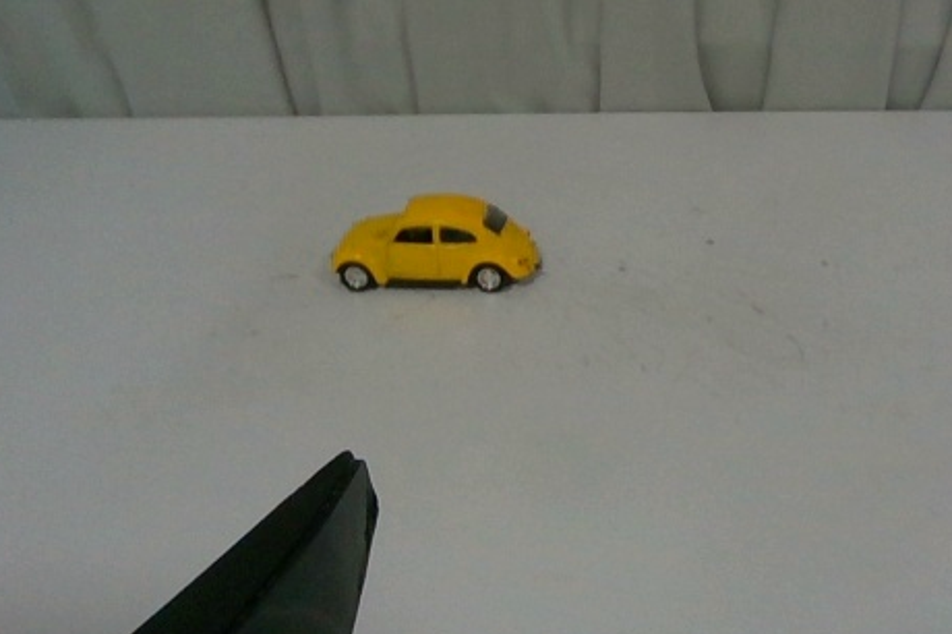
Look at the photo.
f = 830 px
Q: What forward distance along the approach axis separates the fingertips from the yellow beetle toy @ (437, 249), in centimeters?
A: Approx. 32.3 centimeters.
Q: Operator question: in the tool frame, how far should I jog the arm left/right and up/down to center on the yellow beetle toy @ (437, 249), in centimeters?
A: 9.9 centimeters to the left / 14.6 centimeters down.
